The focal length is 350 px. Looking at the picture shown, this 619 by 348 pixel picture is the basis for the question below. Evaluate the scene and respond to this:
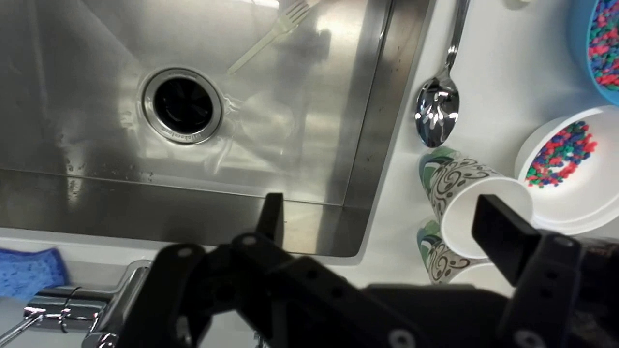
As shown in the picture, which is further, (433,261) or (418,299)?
(433,261)

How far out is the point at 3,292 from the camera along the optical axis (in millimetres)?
433

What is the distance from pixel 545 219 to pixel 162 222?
1.689 feet

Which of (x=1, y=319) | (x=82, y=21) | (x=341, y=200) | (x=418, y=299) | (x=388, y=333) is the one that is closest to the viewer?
(x=388, y=333)

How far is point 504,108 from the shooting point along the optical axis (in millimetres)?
404

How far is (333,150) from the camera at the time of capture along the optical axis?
1.970 feet

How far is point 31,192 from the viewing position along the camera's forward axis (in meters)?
0.54

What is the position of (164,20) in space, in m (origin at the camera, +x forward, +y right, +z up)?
(0.496, -0.206, 0.217)

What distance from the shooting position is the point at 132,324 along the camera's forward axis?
80mm

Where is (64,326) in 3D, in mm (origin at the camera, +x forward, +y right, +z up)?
(386, -270, -165)

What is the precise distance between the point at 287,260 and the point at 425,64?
1.094 ft

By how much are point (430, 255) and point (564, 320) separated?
1.235ft

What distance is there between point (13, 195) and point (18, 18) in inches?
9.85

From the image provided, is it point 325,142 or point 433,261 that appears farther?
point 325,142

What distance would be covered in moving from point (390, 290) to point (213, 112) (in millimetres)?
514

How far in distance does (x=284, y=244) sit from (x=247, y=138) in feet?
0.61

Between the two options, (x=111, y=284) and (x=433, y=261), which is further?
(x=111, y=284)

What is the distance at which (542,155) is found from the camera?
0.43 m

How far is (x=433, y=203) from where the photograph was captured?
369 millimetres

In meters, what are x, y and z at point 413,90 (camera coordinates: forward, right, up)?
(0.389, 0.111, 0.094)

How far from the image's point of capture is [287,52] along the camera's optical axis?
526mm

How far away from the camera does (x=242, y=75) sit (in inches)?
21.14

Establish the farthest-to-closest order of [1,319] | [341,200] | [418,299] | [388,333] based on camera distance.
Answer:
[341,200], [1,319], [418,299], [388,333]
